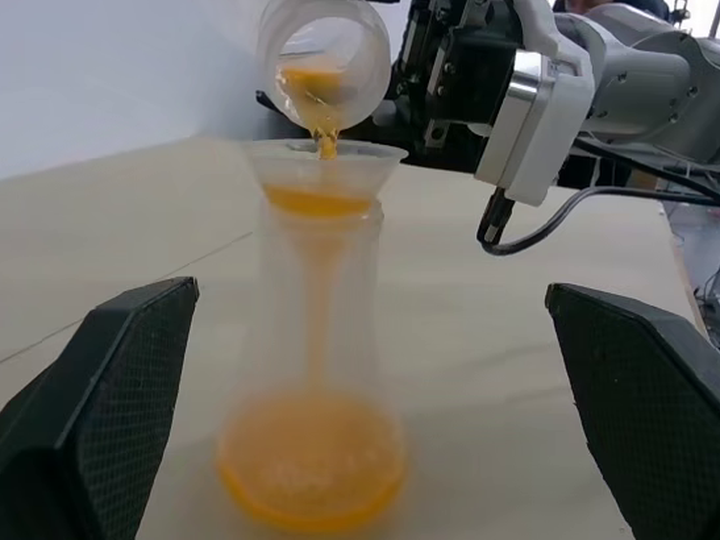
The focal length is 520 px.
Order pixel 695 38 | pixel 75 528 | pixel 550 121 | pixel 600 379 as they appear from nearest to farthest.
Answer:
pixel 75 528, pixel 600 379, pixel 550 121, pixel 695 38

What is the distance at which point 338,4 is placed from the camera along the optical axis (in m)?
0.182

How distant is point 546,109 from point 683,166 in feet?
0.557

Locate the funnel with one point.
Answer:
(320, 169)

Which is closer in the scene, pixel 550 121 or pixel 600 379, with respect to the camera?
pixel 600 379

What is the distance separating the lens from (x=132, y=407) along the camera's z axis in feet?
0.227

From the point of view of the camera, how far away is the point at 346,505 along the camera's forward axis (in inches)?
8.63

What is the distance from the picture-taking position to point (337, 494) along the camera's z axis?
0.224 m

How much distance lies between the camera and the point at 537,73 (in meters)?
0.179

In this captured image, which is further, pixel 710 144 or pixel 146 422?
pixel 710 144

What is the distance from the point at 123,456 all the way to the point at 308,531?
16.3 centimetres

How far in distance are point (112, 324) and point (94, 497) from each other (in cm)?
2.3

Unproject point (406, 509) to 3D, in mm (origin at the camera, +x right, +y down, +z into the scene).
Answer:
(19, 102, 221)

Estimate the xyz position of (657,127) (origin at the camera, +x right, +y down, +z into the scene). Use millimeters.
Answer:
(149, -72, 264)

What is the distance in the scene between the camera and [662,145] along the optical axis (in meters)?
0.271

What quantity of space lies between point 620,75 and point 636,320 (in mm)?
204

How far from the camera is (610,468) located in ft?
0.267

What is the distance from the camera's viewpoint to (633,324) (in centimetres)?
7.6
